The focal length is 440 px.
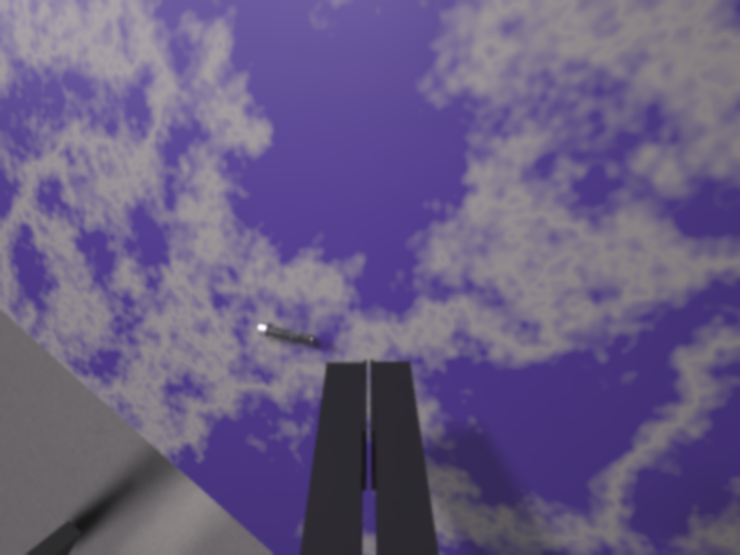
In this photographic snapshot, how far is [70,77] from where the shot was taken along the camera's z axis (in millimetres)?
204

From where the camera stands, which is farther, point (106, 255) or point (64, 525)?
point (64, 525)

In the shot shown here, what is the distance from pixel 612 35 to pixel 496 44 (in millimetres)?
35

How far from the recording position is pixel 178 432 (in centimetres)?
23.6

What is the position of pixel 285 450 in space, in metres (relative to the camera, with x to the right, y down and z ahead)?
(-0.042, 0.085, 0.216)

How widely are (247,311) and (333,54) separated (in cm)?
11.6

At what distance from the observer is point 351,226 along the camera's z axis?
17.8 cm

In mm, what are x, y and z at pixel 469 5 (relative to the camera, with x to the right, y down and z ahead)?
(33, -92, 147)

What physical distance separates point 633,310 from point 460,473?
3.84 inches

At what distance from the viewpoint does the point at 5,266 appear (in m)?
0.249

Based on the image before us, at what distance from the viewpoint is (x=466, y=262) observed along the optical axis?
167 mm

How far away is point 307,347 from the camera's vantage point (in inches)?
7.80

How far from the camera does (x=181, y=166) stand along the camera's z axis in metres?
0.197

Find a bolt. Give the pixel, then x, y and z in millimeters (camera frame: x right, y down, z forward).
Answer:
(295, 336), at (-33, 26, 193)

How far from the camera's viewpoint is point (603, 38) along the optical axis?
137 mm

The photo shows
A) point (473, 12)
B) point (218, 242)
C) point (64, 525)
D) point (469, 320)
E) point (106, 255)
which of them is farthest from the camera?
point (64, 525)

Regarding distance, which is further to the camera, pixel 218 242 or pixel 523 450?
pixel 218 242

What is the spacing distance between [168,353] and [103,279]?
2.03 inches
